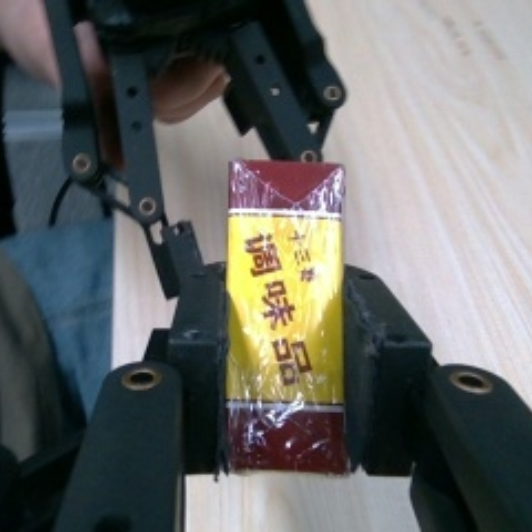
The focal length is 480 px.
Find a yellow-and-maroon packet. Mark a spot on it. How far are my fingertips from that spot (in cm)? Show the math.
Where the fingertips would meet: at (267, 293), depth ≈ 11.2 cm
Yellow-and-maroon packet: at (287, 193), depth ≈ 9.4 cm
Ahead = object depth - fingertip depth = 9.4 - 11.2 = -1.8 cm
Right of the fingertips ≈ 0.2 cm
Down from the fingertips ≈ -2.1 cm
Distance = sqrt(ahead^2 + right^2 + down^2) = sqrt((-1.8)^2 + 0.2^2 + (-2.1)^2) = 2.8 cm
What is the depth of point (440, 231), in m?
0.274
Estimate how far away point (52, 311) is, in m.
0.333
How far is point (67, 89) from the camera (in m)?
0.141
